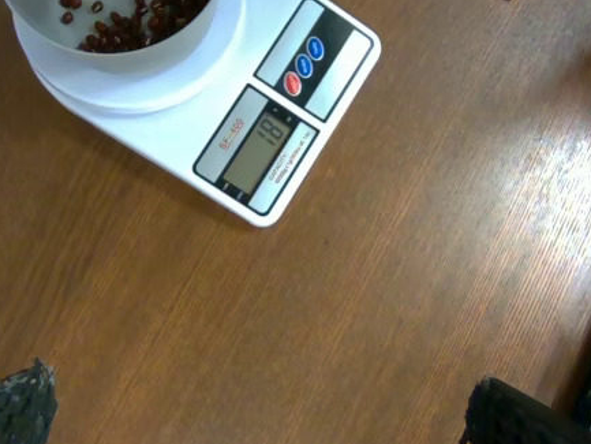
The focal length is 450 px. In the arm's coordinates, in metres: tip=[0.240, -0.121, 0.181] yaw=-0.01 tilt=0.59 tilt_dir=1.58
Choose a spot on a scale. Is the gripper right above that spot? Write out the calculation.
Scale: at (232, 130)
Going straight down, the gripper lands at: (269, 334)
Error right in the picture ≈ -0.024 m
Error up in the picture ≈ 0.128 m
Picture right, in the arm's axes = (cos(yaw), sin(yaw)) = (cos(-0.01), sin(-0.01)) = (1.000, -0.010)
Picture up, in the arm's axes = (-sin(yaw), cos(yaw)) = (0.010, 1.000)
Move = error right × picture right + error up × picture up = -0.024 × (1.000, -0.010) + 0.128 × (0.010, 1.000) = (-0.023, 0.128) m
New position = tip + move = (0.240, -0.121) + (-0.023, 0.128) = (0.217, 0.007) m
Distance to move = √((-0.023)² + 0.128²) = 0.130 m
Lined up (within 0.02 m)? 0.130 ≥ 0.02, so no
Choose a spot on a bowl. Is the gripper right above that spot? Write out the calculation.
Bowl: at (178, 48)
Going straight down, the gripper lands at: (269, 334)
Error right in the picture ≈ -0.050 m
Error up in the picture ≈ 0.154 m
Picture right, in the arm's axes = (cos(yaw), sin(yaw)) = (cos(-0.01), sin(-0.01)) = (1.000, -0.010)
Picture up, in the arm's axes = (-sin(yaw), cos(yaw)) = (0.010, 1.000)
Move = error right × picture right + error up × picture up = -0.050 × (1.000, -0.010) + 0.154 × (0.010, 1.000) = (-0.048, 0.154) m
New position = tip + move = (0.240, -0.121) + (-0.048, 0.154) = (0.192, 0.033) m
Distance to move = √((-0.048)² + 0.154²) = 0.161 m
Lined up (within 0.02 m)? 0.161 ≥ 0.02, so no
